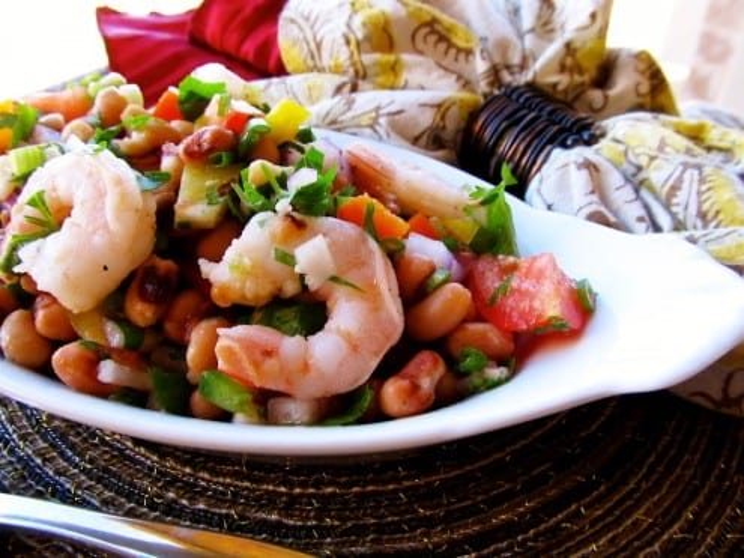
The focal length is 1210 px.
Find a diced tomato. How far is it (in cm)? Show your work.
Pixel: (526, 294)
Opposite edges: (469, 275), (588, 315)
Size in the image = sqrt((588 - 469)^2 + (315 - 275)^2) = 126 px
Actual size ≈ 3.1 cm
Depth = focal length * actual size / size in the image = 1210 * 3.1 / 126 = 29.8 cm
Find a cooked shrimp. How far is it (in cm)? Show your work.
Pixel: (328, 282)
Opposite edges: (236, 239), (375, 367)
Size in the image = sqrt((375 - 236)^2 + (367 - 239)^2) = 189 px
Actual size ≈ 4.4 cm
Depth = focal length * actual size / size in the image = 1210 * 4.4 / 189 = 28.2 cm
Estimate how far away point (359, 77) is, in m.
0.443
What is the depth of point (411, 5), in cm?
44.6
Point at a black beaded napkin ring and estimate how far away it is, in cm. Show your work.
Pixel: (520, 134)
Opposite edges: (457, 154), (589, 116)
Size in the image = sqrt((589 - 457)^2 + (154 - 116)^2) = 137 px
Actual size ≈ 4.7 cm
Depth = focal length * actual size / size in the image = 1210 * 4.7 / 137 = 41.5 cm
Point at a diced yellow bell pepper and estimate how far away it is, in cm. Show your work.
Pixel: (286, 121)
Opposite edges: (274, 140), (298, 103)
Size in the image = sqrt((298 - 274)^2 + (140 - 103)^2) = 44 px
Actual size ≈ 1.2 cm
Depth = focal length * actual size / size in the image = 1210 * 1.2 / 44 = 33.0 cm
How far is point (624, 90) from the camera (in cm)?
43.6
